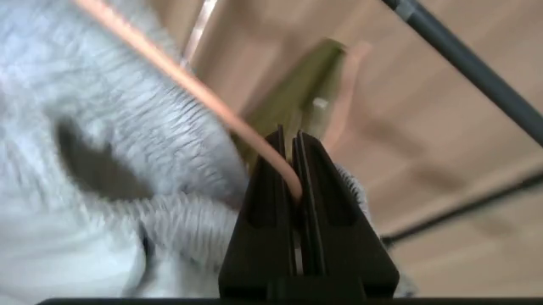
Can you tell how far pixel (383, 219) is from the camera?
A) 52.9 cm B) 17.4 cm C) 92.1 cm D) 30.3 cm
C)
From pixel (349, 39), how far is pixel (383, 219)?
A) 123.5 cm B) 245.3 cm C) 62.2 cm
C)
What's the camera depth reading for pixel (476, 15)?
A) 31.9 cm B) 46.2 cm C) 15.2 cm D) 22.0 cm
B)
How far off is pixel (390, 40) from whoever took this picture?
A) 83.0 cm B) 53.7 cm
B)
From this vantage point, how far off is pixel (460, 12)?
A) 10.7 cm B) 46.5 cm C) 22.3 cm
B)
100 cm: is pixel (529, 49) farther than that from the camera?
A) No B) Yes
A)
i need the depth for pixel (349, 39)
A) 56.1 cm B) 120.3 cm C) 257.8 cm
A)
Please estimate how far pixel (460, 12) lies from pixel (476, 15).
2.6 cm
